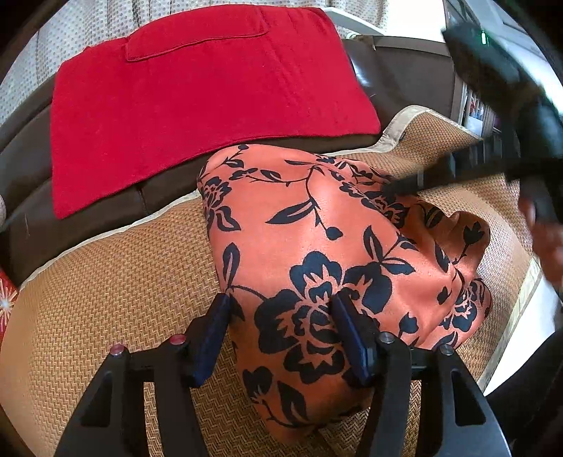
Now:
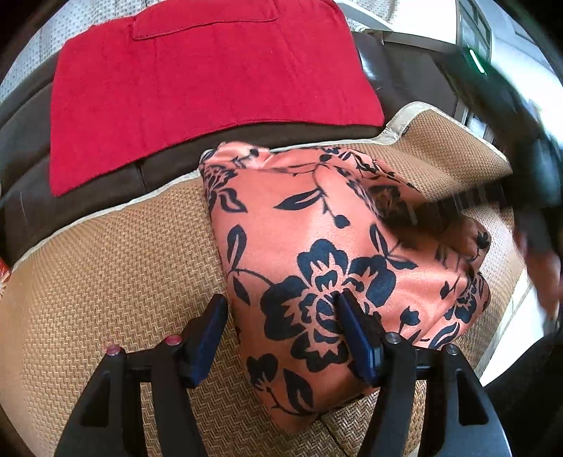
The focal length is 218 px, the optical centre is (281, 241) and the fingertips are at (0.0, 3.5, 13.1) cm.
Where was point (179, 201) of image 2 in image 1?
[179, 223]
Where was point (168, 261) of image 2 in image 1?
[170, 283]
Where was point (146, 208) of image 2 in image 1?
[147, 231]
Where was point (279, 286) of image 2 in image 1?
[272, 300]
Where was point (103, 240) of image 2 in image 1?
[107, 263]
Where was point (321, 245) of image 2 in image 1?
[314, 258]
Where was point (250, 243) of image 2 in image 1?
[244, 260]
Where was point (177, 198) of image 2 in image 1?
[177, 220]
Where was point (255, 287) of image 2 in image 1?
[249, 303]
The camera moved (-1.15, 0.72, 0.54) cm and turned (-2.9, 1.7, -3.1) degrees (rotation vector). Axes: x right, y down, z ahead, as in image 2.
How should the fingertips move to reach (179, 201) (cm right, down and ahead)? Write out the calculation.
Match in image 1: (179, 223)
Lens distortion: small
Without the rotation = (179, 223) rotated by (2.9, -1.7, 3.1) degrees = (172, 206)
Disparity in x = 172 - 179 = -7 px, too small to triangulate
Depth by eye ~ 26.0 cm
Right of the camera ~ -13.4 cm
Down from the camera ~ -5.2 cm
Offset = (right, down, depth) - fingertips = (-13.4, -5.2, 26.0) - (0.0, 3.5, 13.1) = (-13.4, -8.7, 12.9) cm
Between the fingers? no
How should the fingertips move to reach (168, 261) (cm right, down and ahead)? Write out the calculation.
Match in image 1: (170, 283)
Lens distortion: too large to triangulate
Depth by eye ~ 19.6 cm
Right of the camera ~ -11.3 cm
Down from the camera ~ 2.0 cm
Offset = (right, down, depth) - fingertips = (-11.3, 2.0, 19.6) - (0.0, 3.5, 13.1) = (-11.3, -1.5, 6.5) cm
Between the fingers? no
